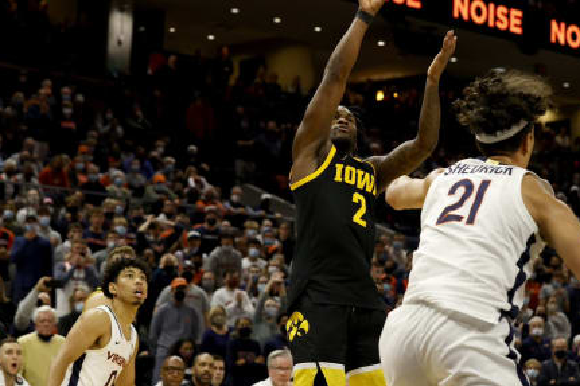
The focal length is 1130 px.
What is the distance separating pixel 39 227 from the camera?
1445cm

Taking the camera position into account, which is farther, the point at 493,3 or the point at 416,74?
the point at 416,74

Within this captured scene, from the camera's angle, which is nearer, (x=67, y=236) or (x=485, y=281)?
(x=485, y=281)

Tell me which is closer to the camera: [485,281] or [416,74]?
[485,281]

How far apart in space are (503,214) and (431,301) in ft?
1.27

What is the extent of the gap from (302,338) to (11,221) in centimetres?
982

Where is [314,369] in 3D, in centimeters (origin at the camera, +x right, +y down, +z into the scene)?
(11, 83, 532)

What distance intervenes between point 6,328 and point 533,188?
9.43m

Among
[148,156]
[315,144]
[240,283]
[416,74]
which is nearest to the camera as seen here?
[315,144]

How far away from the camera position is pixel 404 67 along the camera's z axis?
32.0 metres

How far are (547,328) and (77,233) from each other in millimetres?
7262

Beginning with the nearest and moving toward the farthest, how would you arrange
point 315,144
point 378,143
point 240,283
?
point 315,144
point 240,283
point 378,143

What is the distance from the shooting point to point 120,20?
25.7m

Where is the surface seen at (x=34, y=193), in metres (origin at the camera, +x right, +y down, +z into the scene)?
(-3.55, 0.00, 15.80)

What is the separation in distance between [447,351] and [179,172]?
15619 millimetres

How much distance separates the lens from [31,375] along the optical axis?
10.6 metres

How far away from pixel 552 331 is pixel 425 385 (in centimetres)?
1339

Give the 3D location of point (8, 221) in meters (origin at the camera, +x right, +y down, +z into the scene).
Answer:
(-3.58, 0.36, 14.52)

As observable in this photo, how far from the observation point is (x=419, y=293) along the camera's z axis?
3.89m

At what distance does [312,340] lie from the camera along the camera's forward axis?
5385 mm

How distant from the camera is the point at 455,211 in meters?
3.95

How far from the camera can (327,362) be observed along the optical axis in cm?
534

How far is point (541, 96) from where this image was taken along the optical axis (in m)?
4.01
